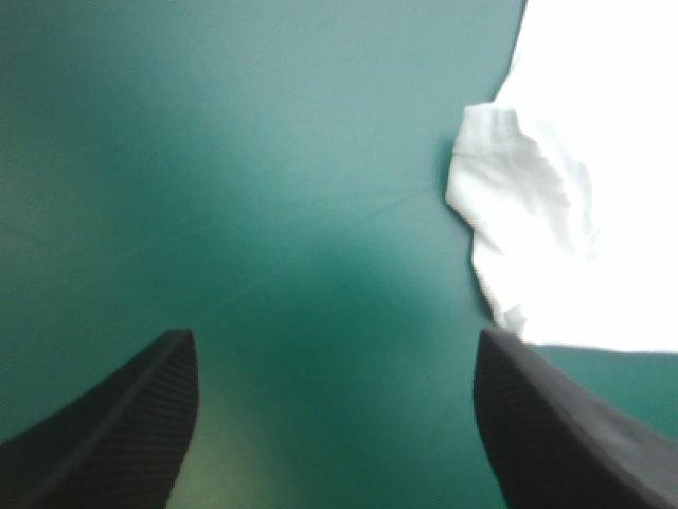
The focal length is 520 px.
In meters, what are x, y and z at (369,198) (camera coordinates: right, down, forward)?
(0.016, -0.013, 0.238)

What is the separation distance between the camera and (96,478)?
7.4 centimetres

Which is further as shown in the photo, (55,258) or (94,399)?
(55,258)

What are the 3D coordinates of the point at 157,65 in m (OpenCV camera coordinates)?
(-0.083, -0.077, 0.248)

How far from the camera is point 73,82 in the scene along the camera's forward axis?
0.820 feet

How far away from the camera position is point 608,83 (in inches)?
9.12

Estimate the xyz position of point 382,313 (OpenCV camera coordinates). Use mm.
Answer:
(22, 38, 236)

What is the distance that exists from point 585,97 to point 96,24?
0.227 meters

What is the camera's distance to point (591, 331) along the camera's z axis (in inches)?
8.95

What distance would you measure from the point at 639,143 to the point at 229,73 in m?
0.186

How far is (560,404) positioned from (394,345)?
0.502 ft

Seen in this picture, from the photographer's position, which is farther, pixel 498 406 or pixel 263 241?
pixel 263 241

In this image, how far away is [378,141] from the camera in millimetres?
239

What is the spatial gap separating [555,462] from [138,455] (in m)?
0.068

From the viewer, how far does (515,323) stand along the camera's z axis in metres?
0.229

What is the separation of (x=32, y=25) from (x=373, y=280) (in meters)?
0.202

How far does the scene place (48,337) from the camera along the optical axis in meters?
0.245

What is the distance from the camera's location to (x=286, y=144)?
242 mm

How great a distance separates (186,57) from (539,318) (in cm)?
19.9

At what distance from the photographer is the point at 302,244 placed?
0.785 ft
